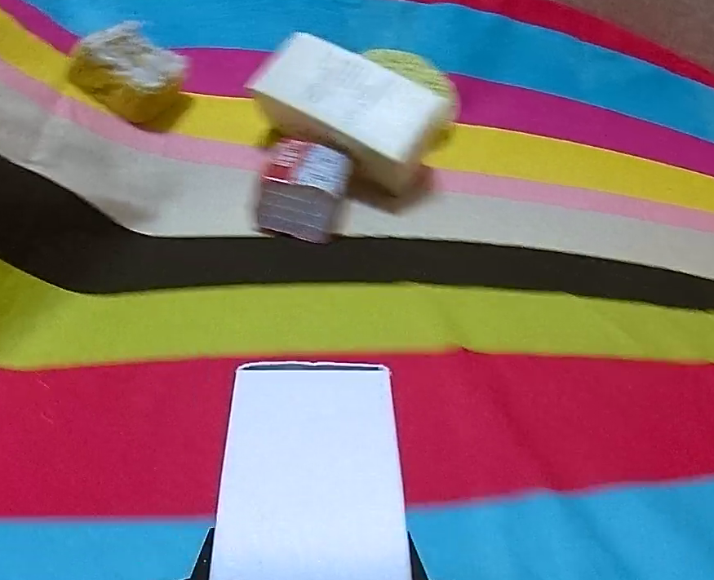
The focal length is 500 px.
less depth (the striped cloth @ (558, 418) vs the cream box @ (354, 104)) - the striped cloth
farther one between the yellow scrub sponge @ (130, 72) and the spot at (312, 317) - the yellow scrub sponge @ (130, 72)
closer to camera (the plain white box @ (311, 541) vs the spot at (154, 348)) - the plain white box @ (311, 541)
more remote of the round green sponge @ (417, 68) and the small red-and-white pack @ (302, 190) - the round green sponge
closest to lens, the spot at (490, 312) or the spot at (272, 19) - the spot at (490, 312)
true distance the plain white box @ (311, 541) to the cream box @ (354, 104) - 23.5 cm
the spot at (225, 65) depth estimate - 32.1 cm
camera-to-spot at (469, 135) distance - 35.0 cm
